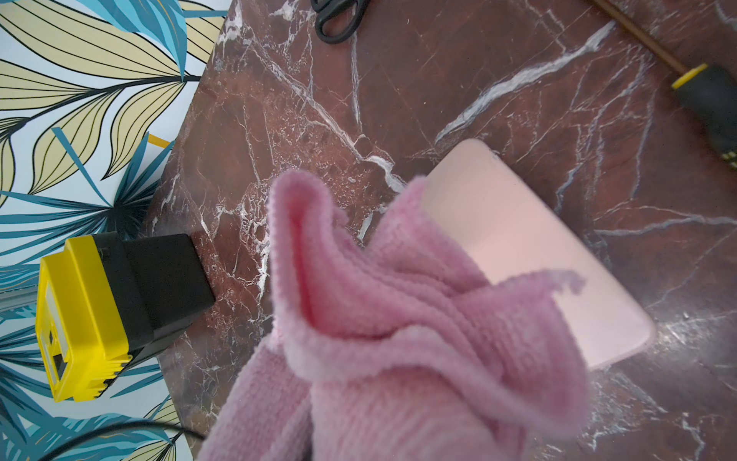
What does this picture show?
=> A fuzzy pink cloth and a flat pale pink object with rounded corners lie on a reddish-brown marbled surface, with a yellow and black object, a screwdriver and part of a black handle around them.
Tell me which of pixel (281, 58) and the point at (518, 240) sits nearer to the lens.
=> point at (518, 240)
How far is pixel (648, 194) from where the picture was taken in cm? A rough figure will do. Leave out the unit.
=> 16
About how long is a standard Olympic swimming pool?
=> 50 metres
